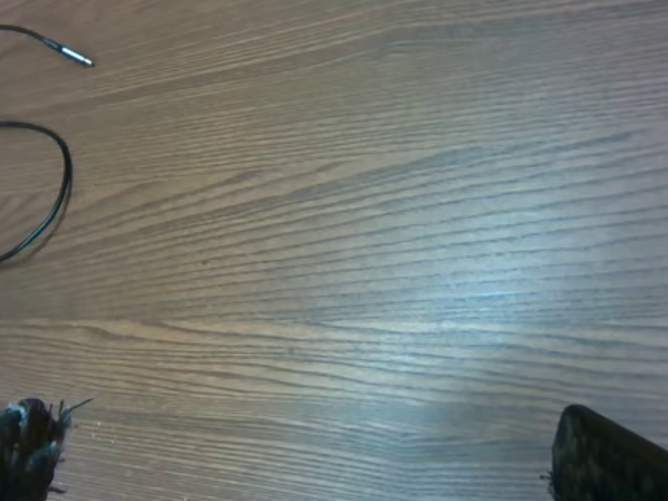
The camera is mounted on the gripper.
> Could you estimate how far the spot at (514, 27) is from the camera? No need to be exact.
~36 centimeters
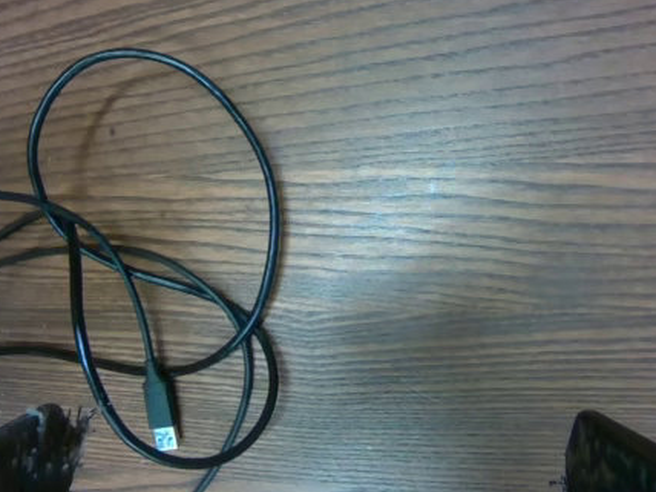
> Could you estimate how far the spot at (558, 137) is from the camera? No need to be exact.
~23 centimeters
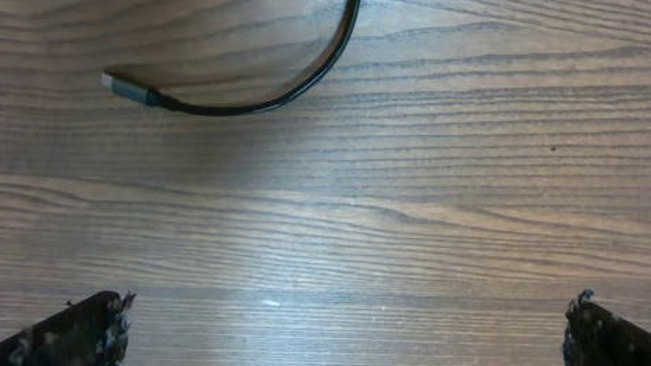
> Could you estimate how far the spot at (312, 36) is from the camera? No need to be exact.
~25 centimeters
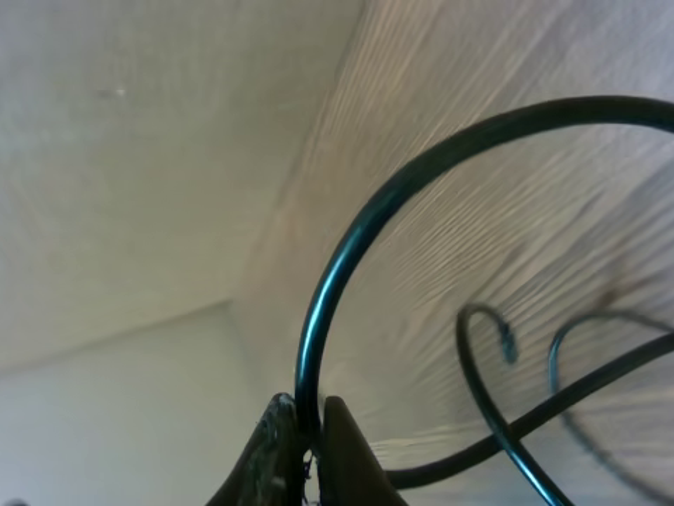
> Could you estimate how far the spot at (600, 343) is from the camera? No need to be exact.
~31 centimeters
